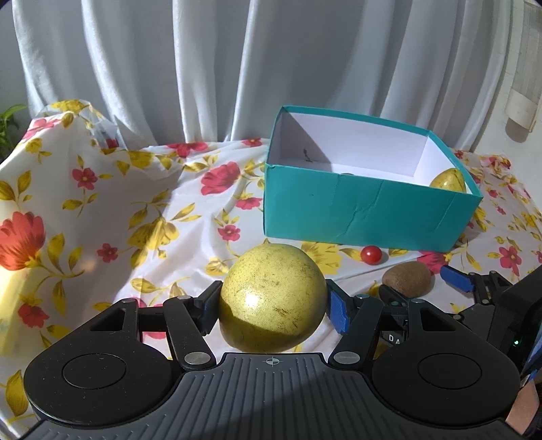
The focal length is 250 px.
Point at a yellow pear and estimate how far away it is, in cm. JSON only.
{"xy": [273, 295], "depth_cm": 10.7}
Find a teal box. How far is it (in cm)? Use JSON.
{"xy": [351, 179], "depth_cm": 25.2}
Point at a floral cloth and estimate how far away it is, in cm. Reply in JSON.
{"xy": [102, 222], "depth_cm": 31.1}
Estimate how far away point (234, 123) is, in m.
0.47
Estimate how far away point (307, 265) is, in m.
0.12
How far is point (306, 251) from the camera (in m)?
0.32
